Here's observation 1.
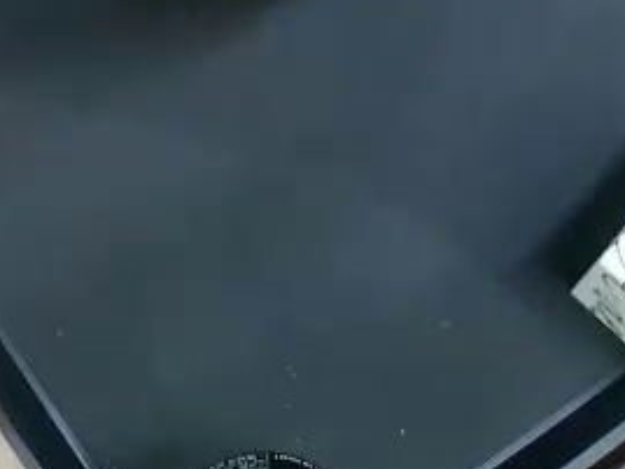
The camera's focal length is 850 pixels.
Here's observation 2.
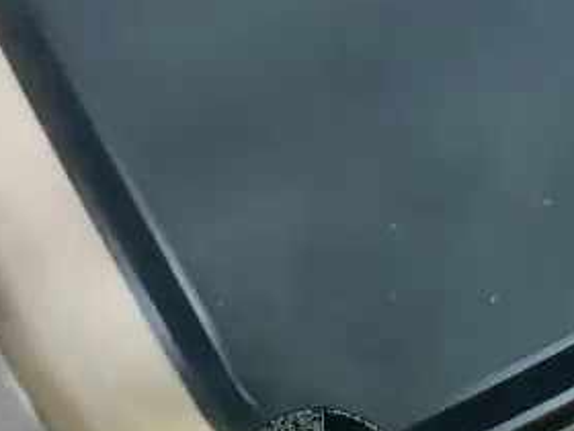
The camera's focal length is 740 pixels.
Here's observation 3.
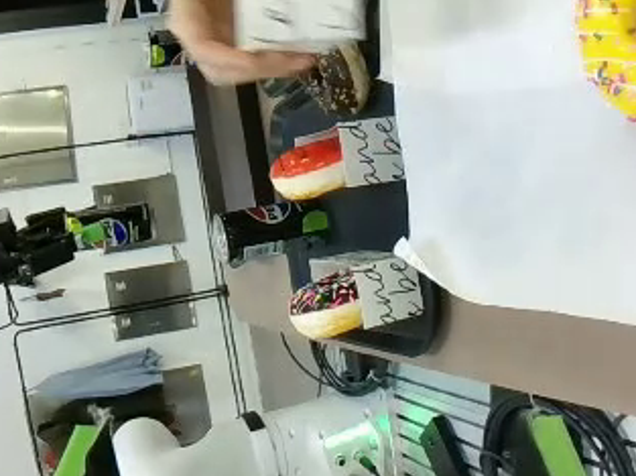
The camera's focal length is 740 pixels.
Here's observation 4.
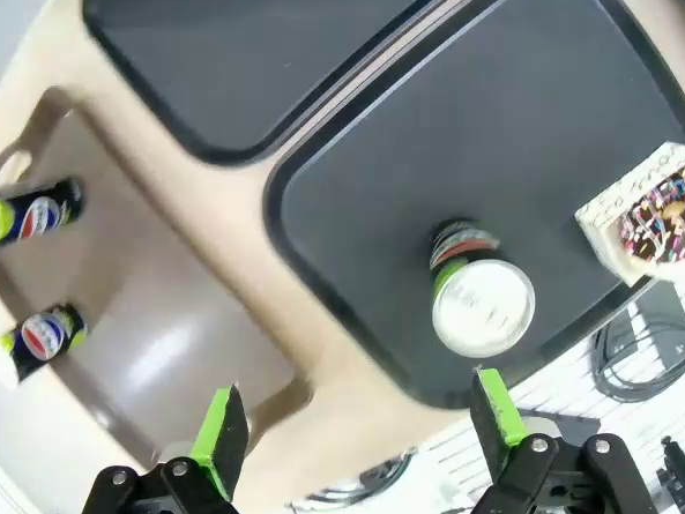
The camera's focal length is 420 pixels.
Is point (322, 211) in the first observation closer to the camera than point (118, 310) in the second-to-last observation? Yes.
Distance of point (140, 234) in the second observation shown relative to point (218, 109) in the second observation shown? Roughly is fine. 5 cm.
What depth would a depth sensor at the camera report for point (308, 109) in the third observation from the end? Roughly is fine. 25 cm.
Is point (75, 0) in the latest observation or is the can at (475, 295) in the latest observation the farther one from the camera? Point (75, 0) in the latest observation.
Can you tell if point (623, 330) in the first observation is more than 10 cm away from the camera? Yes.
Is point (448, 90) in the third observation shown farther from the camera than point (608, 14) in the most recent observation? Yes.
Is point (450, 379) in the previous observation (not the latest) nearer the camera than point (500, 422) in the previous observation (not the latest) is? No.
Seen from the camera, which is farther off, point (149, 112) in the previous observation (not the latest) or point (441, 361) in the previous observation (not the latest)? Point (149, 112) in the previous observation (not the latest).
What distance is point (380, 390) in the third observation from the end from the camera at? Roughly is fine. 26 cm.
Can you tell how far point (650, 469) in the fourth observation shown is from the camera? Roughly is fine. 51 cm.
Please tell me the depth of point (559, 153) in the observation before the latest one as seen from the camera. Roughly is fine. 39 cm.
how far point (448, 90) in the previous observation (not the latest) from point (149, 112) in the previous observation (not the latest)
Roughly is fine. 291 cm.
